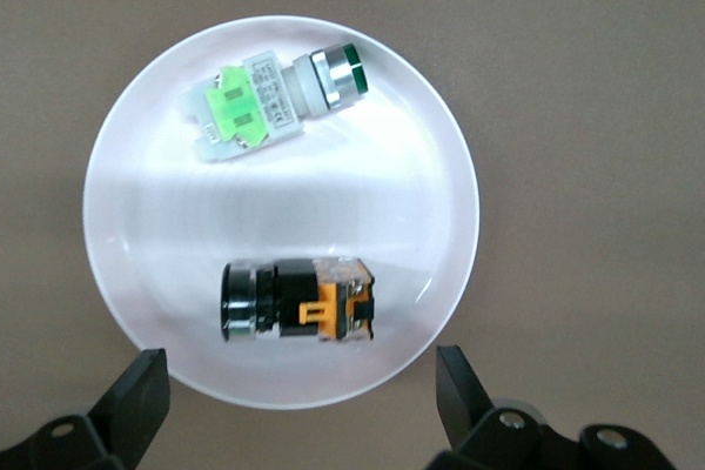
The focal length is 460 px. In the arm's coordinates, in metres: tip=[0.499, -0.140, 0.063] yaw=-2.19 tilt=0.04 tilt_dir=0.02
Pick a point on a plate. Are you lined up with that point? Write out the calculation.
Plate: at (377, 187)
Where the gripper would land: (307, 322)
Error right in the picture ≈ 0.033 m
Error up in the picture ≈ 0.055 m
Picture right, in the arm's axes = (cos(yaw), sin(yaw)) = (cos(-2.19), sin(-2.19)) = (-0.580, -0.814)
Picture up, in the arm's axes = (-sin(yaw), cos(yaw)) = (0.814, -0.580)
Move = error right * picture right + error up * picture up = 0.033 * (-0.580, -0.814) + 0.055 * (0.814, -0.580) = (0.026, -0.059) m
Target = tip + move = (0.499, -0.140) + (0.026, -0.059) = (0.525, -0.199) m
Distance to move = sqrt(0.026^2 + (-0.059)^2) = 0.064 m
Lined up (within 0.02 m)? 0.064 >= 0.02, so no
